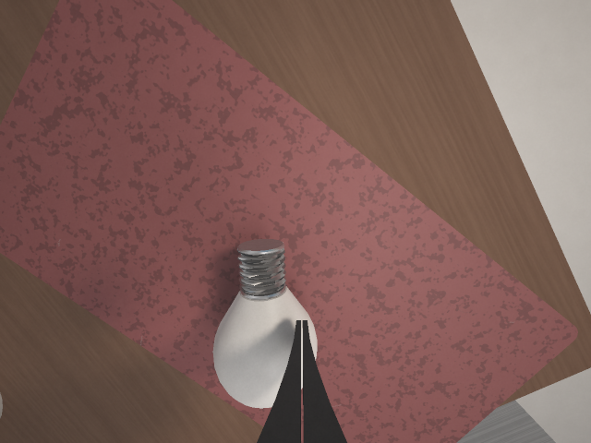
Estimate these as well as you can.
In the wrist camera image, what side-to-side and up-down translation aligns the tool tip with the bulb at (x=259, y=327)?
Answer:
Left 2.0 cm / up 0.2 cm
left or right for the spot at (x=429, y=103)
Answer:
Right
In the approach direction, what's the distance between the fingertips and the spot at (x=429, y=103)?
Answer:
4.8 cm
With depth held fixed, what translation aligns the gripper with the spot at (x=24, y=96)?
Answer:
Left 17.2 cm / up 12.4 cm
Operator question: is the spot at (x=439, y=293) to the gripper's left in this view?
Answer:
No
find the forward offset of the spot at (x=24, y=96) from the fingertips along the gripper's axis
Answer:
5.0 cm
How far away along the pointing direction is the spot at (x=439, y=293) from the gripper fingertips?
Answer:
4.9 cm
